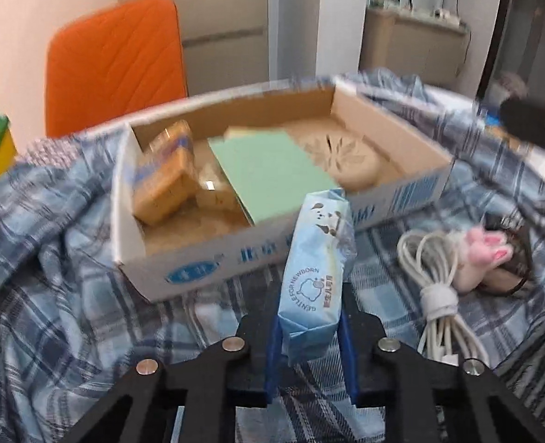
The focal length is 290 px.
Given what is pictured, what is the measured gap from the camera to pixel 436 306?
13.8 centimetres

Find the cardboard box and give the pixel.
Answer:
(261, 250)

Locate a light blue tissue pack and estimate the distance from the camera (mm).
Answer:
(313,273), 106 mm

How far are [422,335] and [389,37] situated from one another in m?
1.420

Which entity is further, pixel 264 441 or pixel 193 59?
pixel 193 59

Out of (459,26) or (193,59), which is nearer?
(193,59)

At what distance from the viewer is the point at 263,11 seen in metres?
0.821

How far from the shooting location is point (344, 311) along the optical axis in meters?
0.098

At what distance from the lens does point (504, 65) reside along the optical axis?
5.243 ft

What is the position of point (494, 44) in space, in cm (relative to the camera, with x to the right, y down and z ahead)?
(138.9, -116.1, 113.7)

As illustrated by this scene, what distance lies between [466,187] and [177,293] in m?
0.268

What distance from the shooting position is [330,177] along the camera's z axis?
199 mm

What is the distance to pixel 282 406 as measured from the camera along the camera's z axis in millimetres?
122

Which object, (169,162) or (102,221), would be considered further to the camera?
(102,221)

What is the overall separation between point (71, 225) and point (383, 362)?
0.252 metres

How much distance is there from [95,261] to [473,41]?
2159 millimetres

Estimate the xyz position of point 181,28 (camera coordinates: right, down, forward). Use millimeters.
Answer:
(-329, -644, 764)

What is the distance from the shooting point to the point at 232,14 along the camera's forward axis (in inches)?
31.18

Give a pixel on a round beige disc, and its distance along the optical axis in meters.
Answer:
[346, 155], 0.236 meters

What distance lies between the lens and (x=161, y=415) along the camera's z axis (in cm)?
5.8
